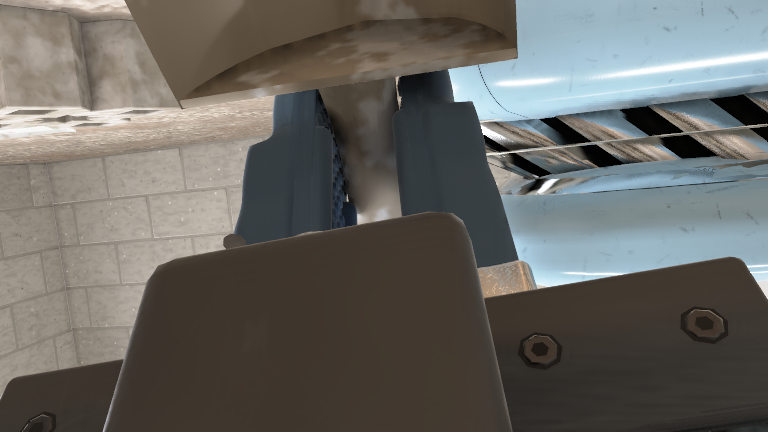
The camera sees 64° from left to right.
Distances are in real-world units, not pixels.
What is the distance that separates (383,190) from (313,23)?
43mm

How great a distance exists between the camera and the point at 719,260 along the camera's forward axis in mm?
72

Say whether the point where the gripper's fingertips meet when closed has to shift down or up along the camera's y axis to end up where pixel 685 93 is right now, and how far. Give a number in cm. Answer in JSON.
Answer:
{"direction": "up", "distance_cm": 6.4}

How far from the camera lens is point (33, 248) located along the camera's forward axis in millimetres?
3108

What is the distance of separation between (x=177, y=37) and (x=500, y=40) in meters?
0.067

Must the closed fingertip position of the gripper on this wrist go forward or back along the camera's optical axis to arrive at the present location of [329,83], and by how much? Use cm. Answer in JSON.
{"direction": "back", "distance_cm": 3.3}

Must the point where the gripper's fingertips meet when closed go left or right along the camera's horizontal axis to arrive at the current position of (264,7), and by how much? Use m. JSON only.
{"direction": "left", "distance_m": 0.023}

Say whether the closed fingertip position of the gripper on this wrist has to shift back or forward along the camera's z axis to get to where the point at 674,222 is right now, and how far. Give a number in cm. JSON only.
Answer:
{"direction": "forward", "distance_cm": 26.7}

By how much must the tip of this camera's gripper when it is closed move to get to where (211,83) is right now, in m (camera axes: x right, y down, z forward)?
(-0.034, 0.001, -0.021)

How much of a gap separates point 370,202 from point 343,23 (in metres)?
0.043

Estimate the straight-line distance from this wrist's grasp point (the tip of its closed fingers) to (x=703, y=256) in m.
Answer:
0.348

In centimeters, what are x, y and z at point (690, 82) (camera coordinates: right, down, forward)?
(22.6, -9.8, 45.3)

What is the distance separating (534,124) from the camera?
52.4cm

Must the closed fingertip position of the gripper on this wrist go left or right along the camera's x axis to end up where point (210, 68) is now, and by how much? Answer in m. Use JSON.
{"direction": "left", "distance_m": 0.035}

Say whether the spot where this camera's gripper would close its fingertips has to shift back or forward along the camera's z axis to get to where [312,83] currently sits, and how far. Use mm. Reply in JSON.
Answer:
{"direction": "back", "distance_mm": 33}

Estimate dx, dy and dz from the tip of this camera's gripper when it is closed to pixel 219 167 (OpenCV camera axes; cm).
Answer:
(-79.8, -20.7, 283.7)

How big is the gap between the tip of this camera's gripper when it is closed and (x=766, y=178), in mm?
381

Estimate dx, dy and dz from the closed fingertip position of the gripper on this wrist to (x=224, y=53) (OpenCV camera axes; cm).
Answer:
(-3.2, -0.7, -1.7)

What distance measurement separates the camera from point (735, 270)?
7.1 centimetres

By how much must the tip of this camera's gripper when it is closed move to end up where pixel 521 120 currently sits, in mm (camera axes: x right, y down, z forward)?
(121, -52, 368)
